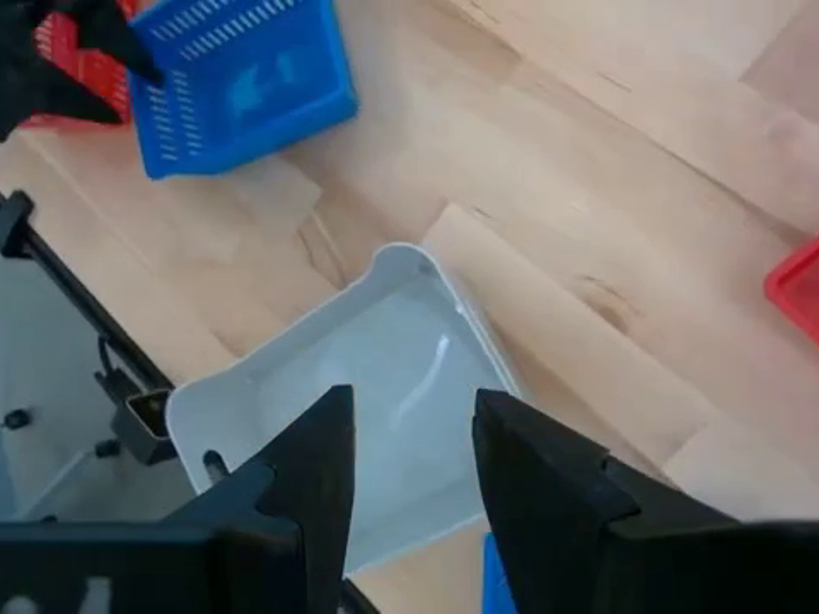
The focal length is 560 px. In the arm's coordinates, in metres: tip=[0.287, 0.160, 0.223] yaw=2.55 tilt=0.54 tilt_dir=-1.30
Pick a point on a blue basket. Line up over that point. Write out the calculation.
Blue basket: pixel (256, 91)
Going straight down, the gripper lands at: (554, 335)
Offset right in the image: about -0.208 m
Offset up in the image: about 0.175 m
Image right, in the arm's axes = (cos(yaw), sin(yaw)) = (cos(2.55), sin(2.55)) = (-0.830, 0.558)
Image up, in the arm's axes = (-sin(yaw), cos(yaw)) = (-0.558, -0.830)
Move = offset right * image right + offset up * image up = -0.208 * (-0.830, 0.558) + 0.175 * (-0.558, -0.830) = (0.075, -0.261) m
Goal = tip + move = (0.287, 0.160) + (0.075, -0.261) = (0.362, -0.101) m
Distance to move = sqrt(0.075^2 + (-0.261)^2) = 0.272 m
Lined up before moving (within 0.02 m)? 0.272 >= 0.02, so no
